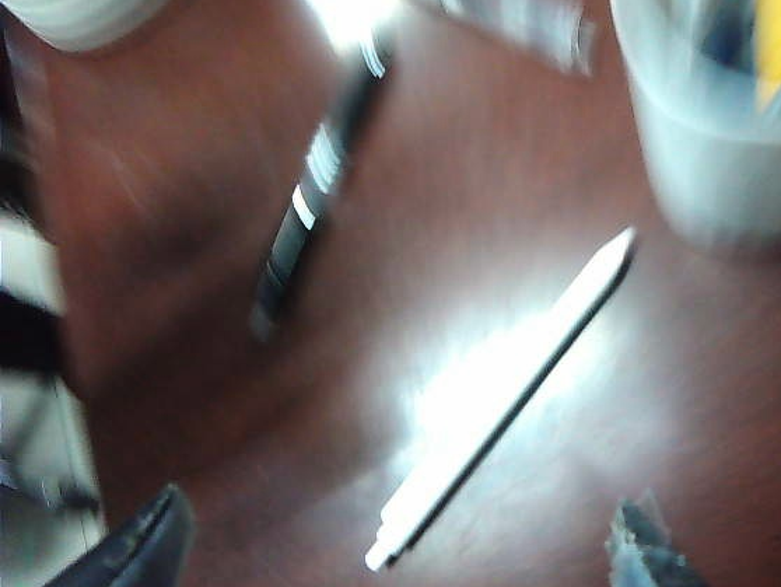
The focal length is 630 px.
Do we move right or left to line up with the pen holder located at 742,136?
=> right
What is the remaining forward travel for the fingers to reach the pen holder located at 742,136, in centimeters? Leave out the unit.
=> 7.9
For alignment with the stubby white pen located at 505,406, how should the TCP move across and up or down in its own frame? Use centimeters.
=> 2.4 to the right and 7.9 down
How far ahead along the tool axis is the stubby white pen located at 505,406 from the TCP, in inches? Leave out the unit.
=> 4.1
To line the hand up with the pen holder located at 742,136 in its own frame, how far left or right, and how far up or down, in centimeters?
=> 7.3 to the right and 2.9 up
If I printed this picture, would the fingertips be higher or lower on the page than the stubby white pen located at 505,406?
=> lower
